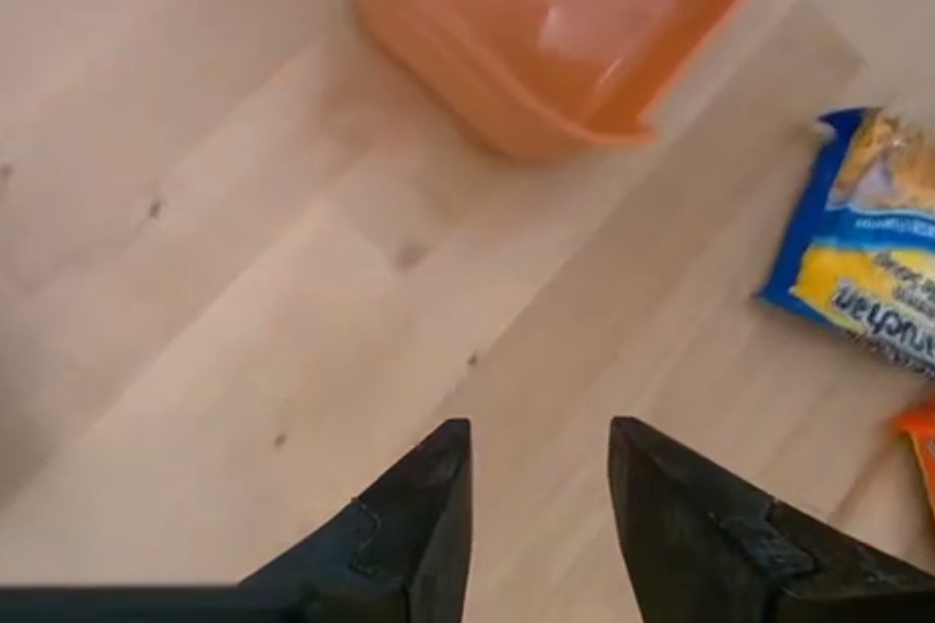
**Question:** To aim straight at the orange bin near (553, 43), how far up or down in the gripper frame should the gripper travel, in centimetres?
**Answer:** 7.7cm up

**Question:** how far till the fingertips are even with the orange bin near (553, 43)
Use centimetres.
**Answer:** Around 21.7cm

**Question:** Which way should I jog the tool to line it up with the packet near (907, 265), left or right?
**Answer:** Right

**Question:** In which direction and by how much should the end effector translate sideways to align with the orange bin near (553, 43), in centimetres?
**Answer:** 1.7cm right

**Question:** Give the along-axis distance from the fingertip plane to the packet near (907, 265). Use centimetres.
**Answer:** Around 19.6cm

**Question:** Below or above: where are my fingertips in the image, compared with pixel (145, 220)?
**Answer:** Below

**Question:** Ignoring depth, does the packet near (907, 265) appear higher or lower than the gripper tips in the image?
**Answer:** Higher

